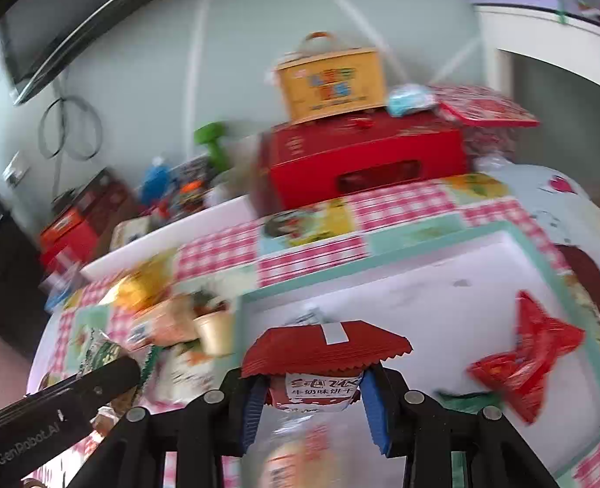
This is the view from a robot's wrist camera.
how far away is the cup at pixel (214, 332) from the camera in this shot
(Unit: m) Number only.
0.229
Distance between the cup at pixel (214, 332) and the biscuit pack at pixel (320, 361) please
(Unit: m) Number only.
0.176
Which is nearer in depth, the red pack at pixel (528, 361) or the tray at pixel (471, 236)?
red pack
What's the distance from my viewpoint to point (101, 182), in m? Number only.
0.572
